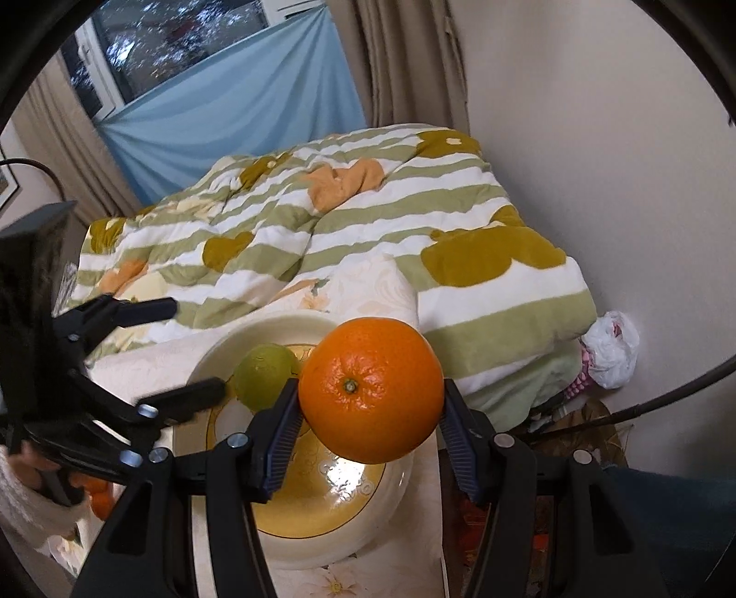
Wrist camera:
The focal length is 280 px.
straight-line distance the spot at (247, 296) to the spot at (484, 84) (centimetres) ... 98.6
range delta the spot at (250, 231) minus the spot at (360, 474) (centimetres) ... 52.6
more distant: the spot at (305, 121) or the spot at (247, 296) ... spot at (305, 121)
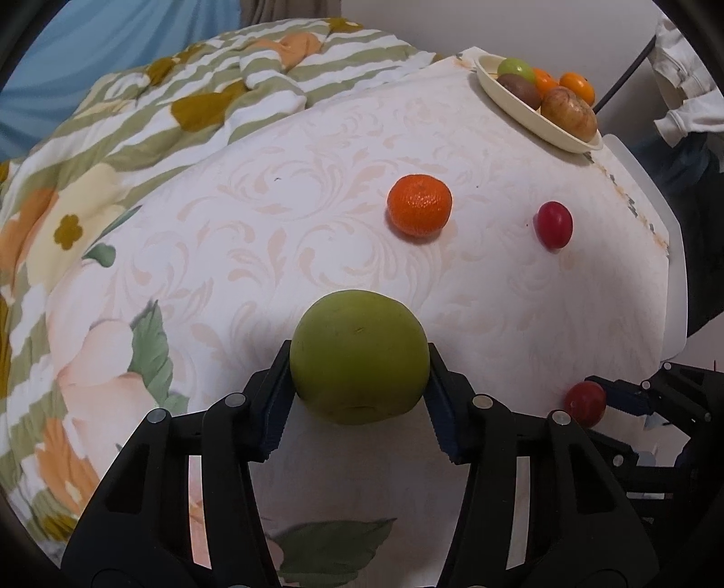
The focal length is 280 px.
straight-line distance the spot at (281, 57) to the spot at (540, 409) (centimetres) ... 80.9
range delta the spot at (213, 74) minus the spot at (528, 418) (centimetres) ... 43.4
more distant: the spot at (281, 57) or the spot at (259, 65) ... spot at (281, 57)
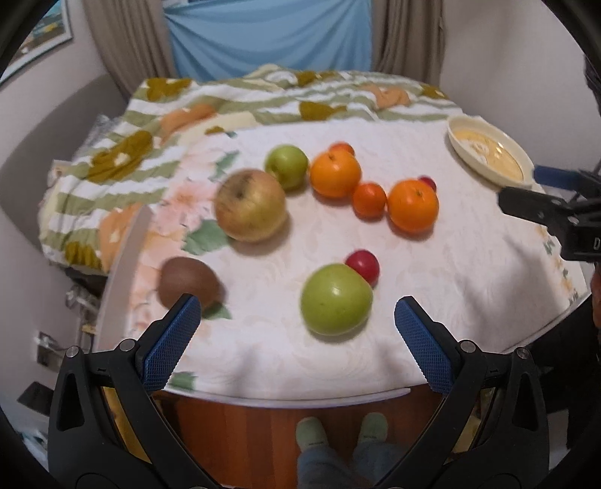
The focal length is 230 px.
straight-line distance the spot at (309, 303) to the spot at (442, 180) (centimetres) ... 25.6
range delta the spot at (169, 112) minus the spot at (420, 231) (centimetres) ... 55.0
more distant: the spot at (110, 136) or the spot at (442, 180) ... spot at (110, 136)
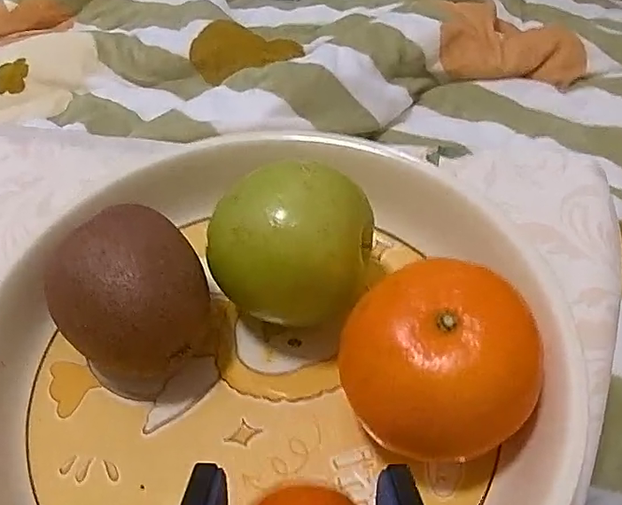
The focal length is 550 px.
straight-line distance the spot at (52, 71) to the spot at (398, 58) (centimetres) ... 48.4
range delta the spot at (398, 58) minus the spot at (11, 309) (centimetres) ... 44.2
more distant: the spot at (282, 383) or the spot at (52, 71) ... spot at (52, 71)
